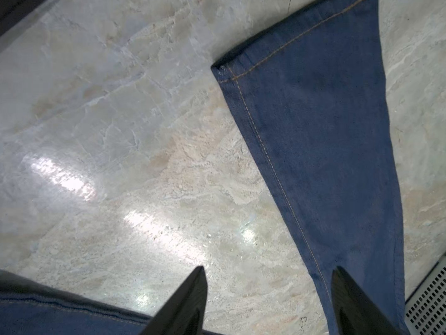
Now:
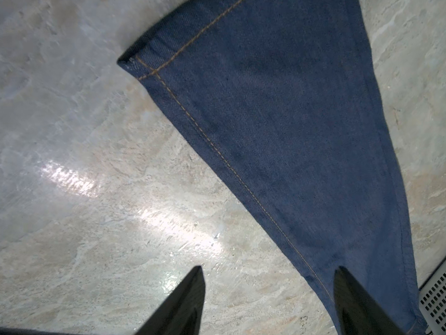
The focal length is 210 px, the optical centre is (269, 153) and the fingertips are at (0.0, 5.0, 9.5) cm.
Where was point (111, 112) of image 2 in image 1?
[194, 106]
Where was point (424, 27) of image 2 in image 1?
[425, 68]
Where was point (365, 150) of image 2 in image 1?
[373, 161]
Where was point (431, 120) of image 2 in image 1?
[425, 143]
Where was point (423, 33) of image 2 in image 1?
[423, 72]
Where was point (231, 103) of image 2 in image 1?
[279, 109]
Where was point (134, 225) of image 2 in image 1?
[186, 204]
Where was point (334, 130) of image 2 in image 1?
[352, 141]
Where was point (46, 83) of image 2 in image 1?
[155, 77]
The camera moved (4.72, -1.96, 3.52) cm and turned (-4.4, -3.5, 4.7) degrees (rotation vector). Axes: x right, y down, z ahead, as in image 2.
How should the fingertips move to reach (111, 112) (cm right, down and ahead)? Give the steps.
In image 1: (194, 106)
Lens distortion: small
With the camera's turn undone = (194, 106) rotated by (4.4, 3.5, -4.7) degrees = (203, 96)
Shift in x = 203 - 111 = 92 px
Pixels from centre = 203 - 269 = -66 px
Depth = (focal length · move right - pixels from centre · move ahead) / shift = (210 · 4.72 - (-66) · 3.52) / 92 = (991.2 - (-232.32)) / 92 = 1223.52 / 92 = 13.3 cm
Right of the camera ≈ -10.0 cm
Down from the camera ≈ -2.4 cm
From the fingertips = (right, down, depth) - fingertips = (-10.0, -2.4, 13.3) - (0.0, 5.0, 9.5) = (-10.0, -7.4, 3.8) cm
Between the fingers? no
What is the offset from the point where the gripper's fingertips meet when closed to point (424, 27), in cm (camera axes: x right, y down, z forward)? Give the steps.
In image 1: (425, 68)
Lens distortion: small
With the camera's turn undone = (425, 68) rotated by (4.4, 3.5, -4.7) degrees = (444, 29)
Shift in x = 444 - 424 = 20 px
Pixels from centre = 444 - 269 = 175 px
Depth = (focal length · move right - pixels from centre · move ahead) / shift = (210 · 4.72 - 175 · 3.52) / 20 = (991.2 - 616) / 20 = 375.2 / 20 = 18.8 cm
Right of the camera ≈ 14.0 cm
Down from the camera ≈ -10.6 cm
From the fingertips = (right, down, depth) - fingertips = (14.0, -10.6, 18.8) - (0.0, 5.0, 9.5) = (14.0, -15.6, 9.3) cm
Between the fingers? no
